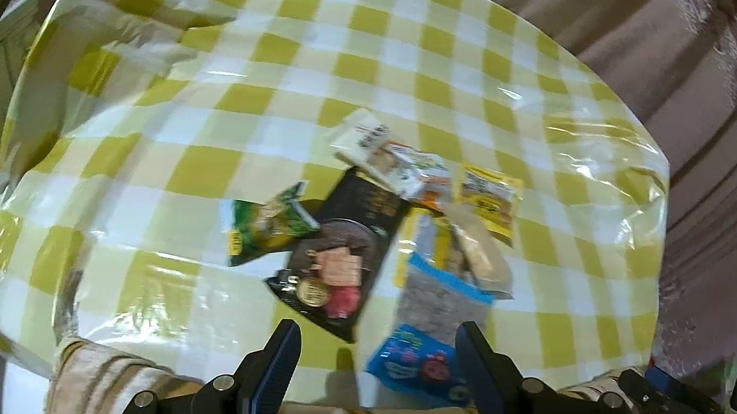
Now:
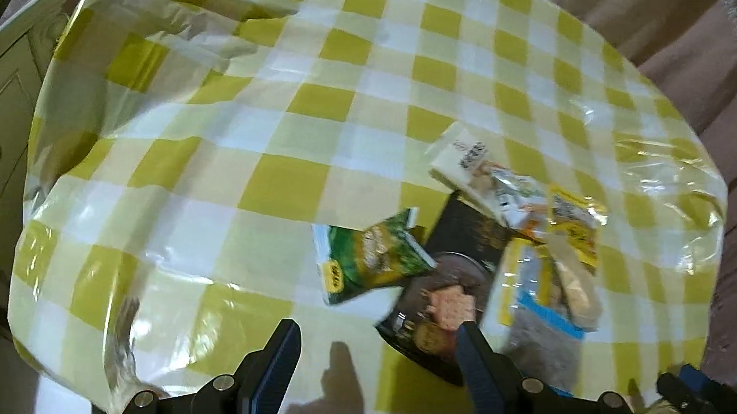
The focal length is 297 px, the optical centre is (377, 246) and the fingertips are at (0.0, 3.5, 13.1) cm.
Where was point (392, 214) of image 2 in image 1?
[288, 187]
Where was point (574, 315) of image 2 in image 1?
[478, 280]
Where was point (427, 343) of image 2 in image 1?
[310, 296]
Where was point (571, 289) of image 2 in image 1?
[472, 254]
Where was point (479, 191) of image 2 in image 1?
[378, 168]
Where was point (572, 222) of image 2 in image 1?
[482, 195]
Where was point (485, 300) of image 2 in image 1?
[377, 263]
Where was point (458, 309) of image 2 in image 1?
[343, 267]
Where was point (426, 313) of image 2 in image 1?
[311, 270]
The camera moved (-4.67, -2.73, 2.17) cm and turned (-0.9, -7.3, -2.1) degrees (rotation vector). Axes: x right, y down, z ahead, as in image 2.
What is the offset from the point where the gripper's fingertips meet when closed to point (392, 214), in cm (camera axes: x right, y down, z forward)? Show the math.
Match in image 1: (288, 187)
Lens distortion: small
Without the rotation = (288, 187) rotated by (0.9, 7.3, 2.1) degrees = (330, 181)
Shift in x = 330 - 392 = -62 px
Pixels from centre = 330 - 377 = -47 px
Depth = (focal length * move right - pixels from centre * move ahead) / shift = (297 * (-4.67) - (-47) * 2.17) / (-62) = (-1386.99 - (-101.99)) / (-62) = -1285 / (-62) = 20.7 cm
Right of the camera = (x - centre x) * depth / focal length = (392 - 377) * 20.7 / 297 = 1.0 cm
Down from the camera = (y - centre y) * depth / focal length = (214 - 246) * 20.7 / 297 = -2.2 cm
From the fingertips = (right, down, depth) - fingertips = (1.0, -2.2, 20.7) - (0.0, 3.5, 13.1) = (1.0, -5.7, 7.6) cm
Between the fingers? no
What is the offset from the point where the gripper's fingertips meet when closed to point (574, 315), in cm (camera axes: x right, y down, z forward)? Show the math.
Match in image 1: (478, 280)
Lens distortion: too large to triangulate
Depth ~ 18.5 cm
Right of the camera ~ 15.0 cm
Down from the camera ~ 5.2 cm
From the fingertips = (right, down, depth) - fingertips = (15.0, 5.2, 18.5) - (0.0, 3.5, 13.1) = (15.0, 1.7, 5.4) cm
Between the fingers? no
